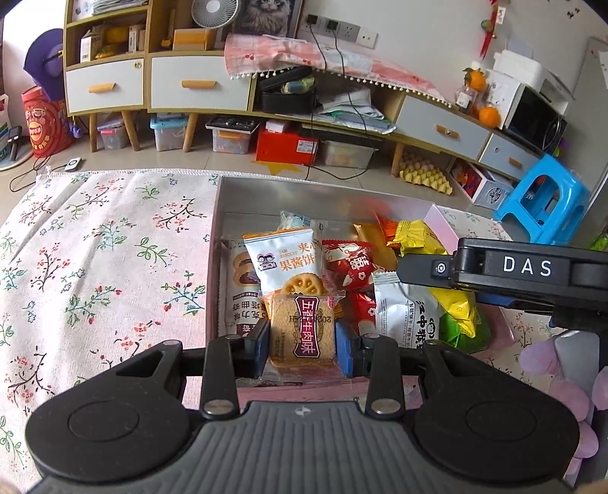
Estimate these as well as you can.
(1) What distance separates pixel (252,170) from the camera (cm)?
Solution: Depth: 96.4 centimeters.
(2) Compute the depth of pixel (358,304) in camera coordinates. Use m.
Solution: Looks like 0.207 meters.
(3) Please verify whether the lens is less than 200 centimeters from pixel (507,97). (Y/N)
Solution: Y
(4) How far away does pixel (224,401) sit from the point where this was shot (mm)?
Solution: 62 millimeters or so.
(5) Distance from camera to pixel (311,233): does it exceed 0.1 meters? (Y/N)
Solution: Y
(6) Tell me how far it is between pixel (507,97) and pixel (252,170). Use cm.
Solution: That's roughly 113.9 centimeters.
